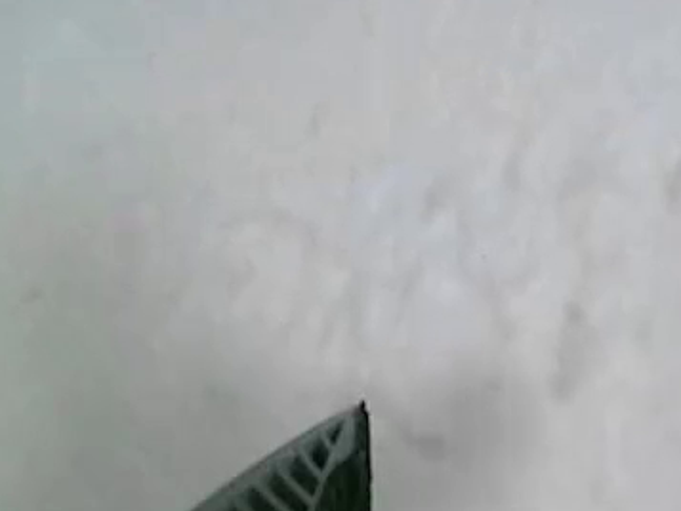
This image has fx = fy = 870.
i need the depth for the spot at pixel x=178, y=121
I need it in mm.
roughly 202 millimeters

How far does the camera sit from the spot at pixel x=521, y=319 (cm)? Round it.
roughly 17 centimeters

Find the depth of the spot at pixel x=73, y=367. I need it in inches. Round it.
roughly 7 inches

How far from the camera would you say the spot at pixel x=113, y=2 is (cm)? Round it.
roughly 22 centimeters

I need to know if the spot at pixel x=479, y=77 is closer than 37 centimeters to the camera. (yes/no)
yes

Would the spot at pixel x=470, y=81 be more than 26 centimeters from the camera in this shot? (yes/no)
no

